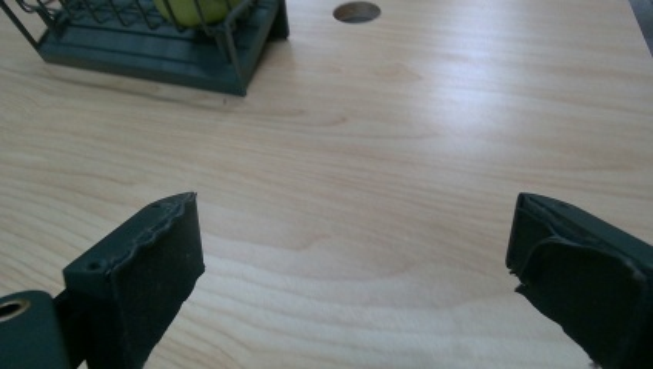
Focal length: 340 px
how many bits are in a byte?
8 bits
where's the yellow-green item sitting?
in the dark wire basket
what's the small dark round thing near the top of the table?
It looks like a round hole cut through the tabletop.
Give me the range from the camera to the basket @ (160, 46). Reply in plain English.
Close to 29.2 centimetres.
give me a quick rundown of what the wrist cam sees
A light wood-grain table that's mostly clear, with a dark wire basket at the upper left holding something yellow-green. There's a round hole in the tabletop near the top, and two dark gripper fingers reach in from the lower left and right with nothing between them.
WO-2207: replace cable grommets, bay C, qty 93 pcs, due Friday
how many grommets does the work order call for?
The work order calls for 93 pcs.
